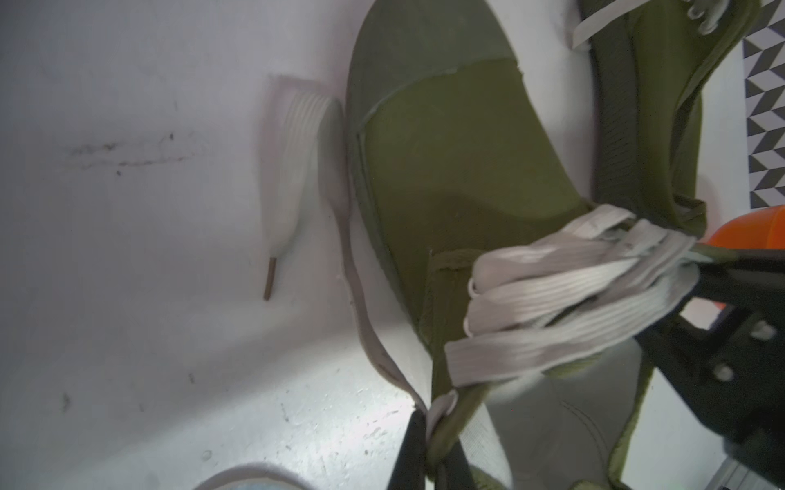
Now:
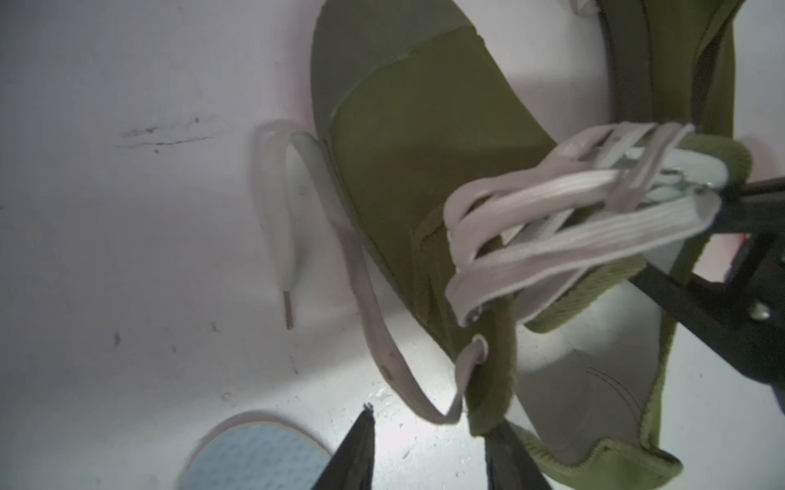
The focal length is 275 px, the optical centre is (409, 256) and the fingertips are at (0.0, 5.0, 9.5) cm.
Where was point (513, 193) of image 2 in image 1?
[545, 278]
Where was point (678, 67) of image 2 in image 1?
[661, 122]
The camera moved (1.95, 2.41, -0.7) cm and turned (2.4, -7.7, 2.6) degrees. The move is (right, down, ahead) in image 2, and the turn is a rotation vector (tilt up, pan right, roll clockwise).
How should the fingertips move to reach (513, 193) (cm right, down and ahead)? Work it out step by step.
Same point in image 1: (545, 278)
Lens distortion: small
Without the rotation = (545, 278) rotated by (-2.4, 7.7, -2.6) degrees = (597, 284)
Parallax in y = 284 - 193 = 91 px
Pixels from centre = 284 - 256 = 28 px
Depth = (focal length * move down - pixels from centre * move ahead) / parallax = (275 * 2.41 - 28 * (-0.7)) / 91 = (662.75 - (-19.6)) / 91 = 682.35 / 91 = 7.5 cm
Right of the camera = (x - centre x) * depth / focal length = (513 - 409) * 7.5 / 275 = 2.8 cm
Down from the camera = (y - centre y) * depth / focal length = (193 - 256) * 7.5 / 275 = -1.7 cm
From the fingertips = (right, down, depth) - fingertips = (2.8, -1.7, 7.5) - (0.0, 5.0, 9.5) = (2.8, -6.7, -2.0) cm
Would closing now pinch that exact spot? no
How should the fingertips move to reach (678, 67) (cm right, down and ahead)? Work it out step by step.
Same point in image 1: (661, 122)
Lens distortion: small
Without the rotation = (661, 122) rotated by (-2.4, 7.7, -2.6) degrees = (725, 104)
Parallax in x = 725 - 678 = 47 px
Pixels from centre = 725 - 409 = 316 px
Depth = (focal length * move right - pixels from centre * move ahead) / parallax = (275 * 1.95 - 316 * (-0.7)) / 47 = (536.25 - (-221.2)) / 47 = 757.45 / 47 = 16.1 cm
Right of the camera ~ 15.7 cm
Down from the camera ~ -10.5 cm
From the fingertips = (right, down, depth) - fingertips = (15.7, -10.5, 16.1) - (0.0, 5.0, 9.5) = (15.7, -15.5, 6.6) cm
Would closing now pinch that exact spot? no
